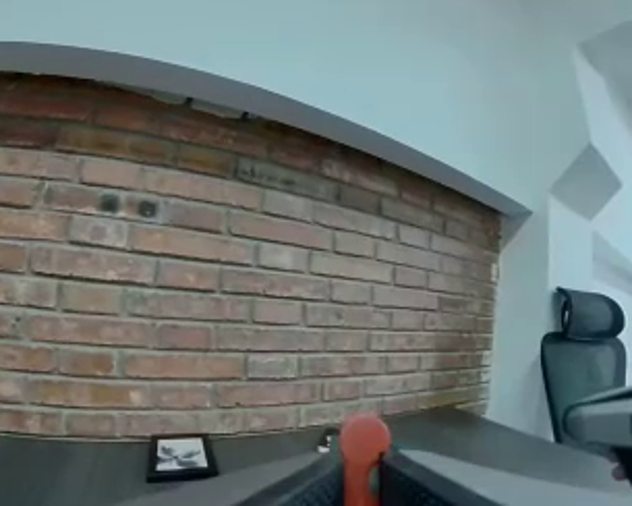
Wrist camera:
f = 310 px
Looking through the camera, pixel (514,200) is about 84.5cm away.
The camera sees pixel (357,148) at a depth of 71.2cm.
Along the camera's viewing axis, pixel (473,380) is 88.6cm out.
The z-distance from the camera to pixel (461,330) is 87.5cm.
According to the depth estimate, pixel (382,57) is 66.5cm from the camera.
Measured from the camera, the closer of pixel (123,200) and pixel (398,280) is pixel (123,200).
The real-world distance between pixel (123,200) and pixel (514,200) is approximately 100.8cm.
